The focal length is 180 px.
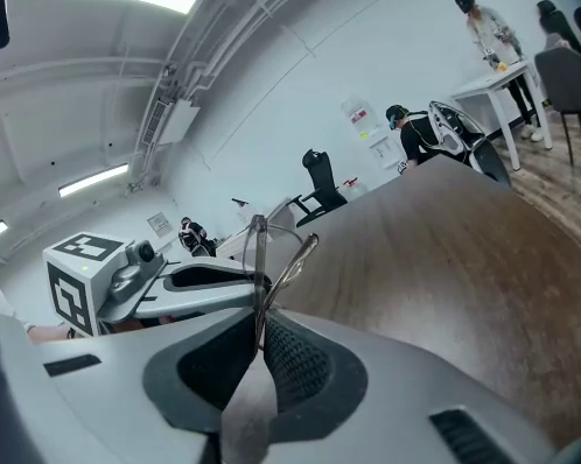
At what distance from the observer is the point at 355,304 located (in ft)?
0.95

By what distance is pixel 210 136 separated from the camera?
2.73 m

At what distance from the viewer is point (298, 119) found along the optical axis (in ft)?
7.01

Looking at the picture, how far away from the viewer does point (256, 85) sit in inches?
80.81

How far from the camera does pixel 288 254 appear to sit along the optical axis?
26.13 inches

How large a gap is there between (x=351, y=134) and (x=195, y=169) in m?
3.00

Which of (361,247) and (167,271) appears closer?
(167,271)

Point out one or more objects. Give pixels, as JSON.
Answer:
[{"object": "glasses", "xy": [295, 265]}]

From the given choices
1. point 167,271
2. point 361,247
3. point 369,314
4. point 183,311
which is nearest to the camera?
point 183,311

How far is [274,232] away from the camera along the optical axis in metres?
2.29

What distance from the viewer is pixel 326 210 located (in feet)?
6.17

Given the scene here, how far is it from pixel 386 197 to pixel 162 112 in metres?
2.97

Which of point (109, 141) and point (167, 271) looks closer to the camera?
point (167, 271)

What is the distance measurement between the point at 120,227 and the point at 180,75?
3301 millimetres

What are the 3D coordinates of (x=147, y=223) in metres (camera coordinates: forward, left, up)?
(3.308, 3.323, 0.183)

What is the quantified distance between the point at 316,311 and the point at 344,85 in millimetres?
2447

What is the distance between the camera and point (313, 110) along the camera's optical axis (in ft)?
6.60

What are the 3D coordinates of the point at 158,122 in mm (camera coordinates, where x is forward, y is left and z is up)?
(1937, 1963, 1680)
